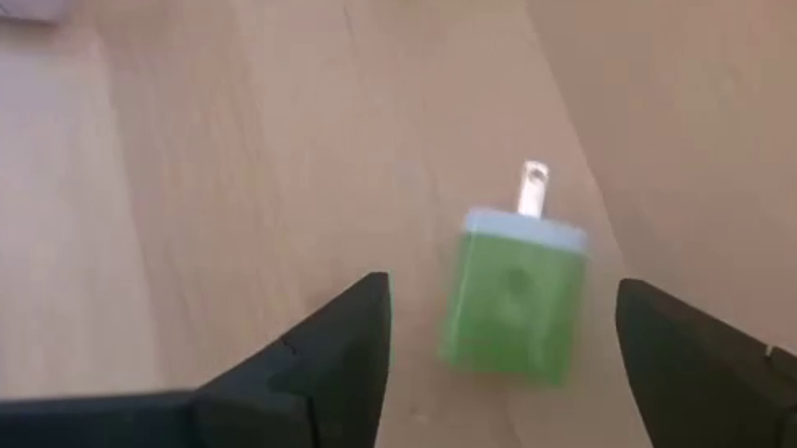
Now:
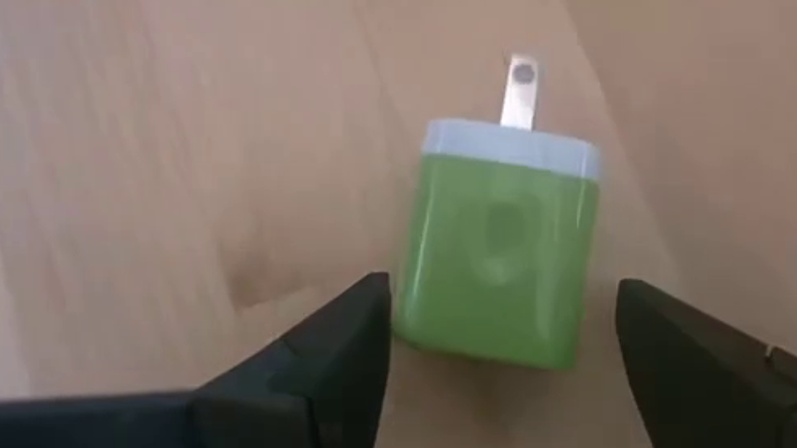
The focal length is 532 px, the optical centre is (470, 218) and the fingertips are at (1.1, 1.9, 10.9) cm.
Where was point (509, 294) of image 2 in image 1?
[521, 333]
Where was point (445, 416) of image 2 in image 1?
[469, 423]
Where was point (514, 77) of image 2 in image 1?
[528, 178]
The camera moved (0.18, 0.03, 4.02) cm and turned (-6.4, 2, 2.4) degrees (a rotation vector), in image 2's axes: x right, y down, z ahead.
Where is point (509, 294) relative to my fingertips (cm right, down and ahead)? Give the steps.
In image 1: (521, 333)
Lens distortion: small
Without the rotation = (521, 333) rotated by (6.4, -2, -2.4) degrees = (505, 270)
Disparity in y = 270 − 294 = -24 px
Pixels from centre = 270 − 218 = 52 px
Depth = (focal length × move down − pixels from centre × move ahead) / disparity = (532 × 0.03 − 52 × 4.02) / (-24) = (15.96 − 209.04) / (-24) = -193.08 / (-24) = 8.0 cm
Right of the camera = (x − centre x) × depth / focal length = (509 − 470) × 8.0 / 532 = 0.6 cm
Down from the camera = (y − centre y) × depth / focal length = (294 − 218) × 8.0 / 532 = 1.1 cm
Offset = (right, down, depth) − fingertips = (0.6, 1.1, 8.0) − (1.1, 1.9, 10.9) = (-0.5, -0.8, -2.9) cm
If I closed now, would that point be between the fingertips? maybe
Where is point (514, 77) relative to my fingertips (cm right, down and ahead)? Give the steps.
In image 1: (528, 178)
Lens distortion: small
Without the rotation = (528, 178) rotated by (6.4, -2, -2.4) degrees = (507, 116)
Disparity in y = 116 − 77 = 39 px
Pixels from centre = 116 − 218 = -102 px
Depth = (focal length × move down − pixels from centre × move ahead) / disparity = (532 × 0.03 − (-102) × 4.02) / 39 = (15.96 − (-410.04)) / 39 = 426 / 39 = 10.9 cm
Right of the camera = (x − centre x) × depth / focal length = (514 − 470) × 10.9 / 532 = 0.9 cm
Down from the camera = (y − centre y) × depth / focal length = (77 − 218) × 10.9 / 532 = -2.9 cm
Offset = (right, down, depth) − fingertips = (0.9, -2.9, 10.9) − (1.1, 1.9, 10.9) = (-0.2, -4.8, 0.0) cm
If I closed now, would that point be between the fingertips? no
